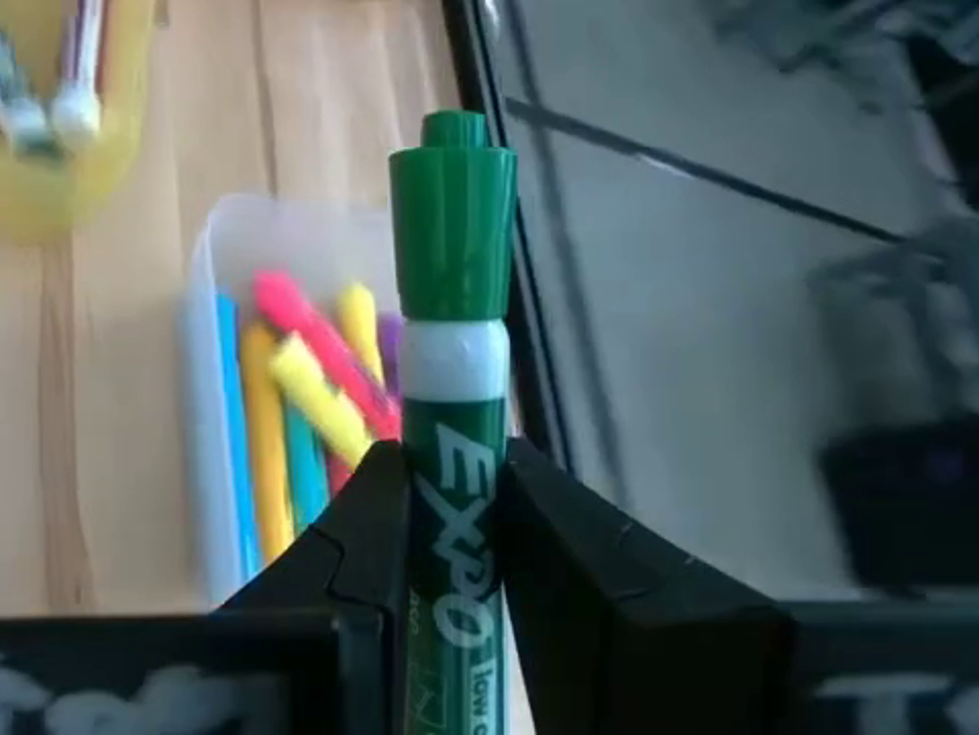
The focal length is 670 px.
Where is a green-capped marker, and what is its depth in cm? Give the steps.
Position in the image: (455, 174)
Endpoints: (404, 423), (504, 423)
Span in the image = 504 - 404 = 100 px
True span ~ 1.4 cm
Depth = focal length * true span / span in the image = 670 * 1.4 / 100 = 9.4 cm
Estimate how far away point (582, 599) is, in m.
0.067
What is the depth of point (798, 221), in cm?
284.4
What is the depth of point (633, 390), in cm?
191.7
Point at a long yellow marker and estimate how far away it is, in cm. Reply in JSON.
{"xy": [255, 337], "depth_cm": 28.0}
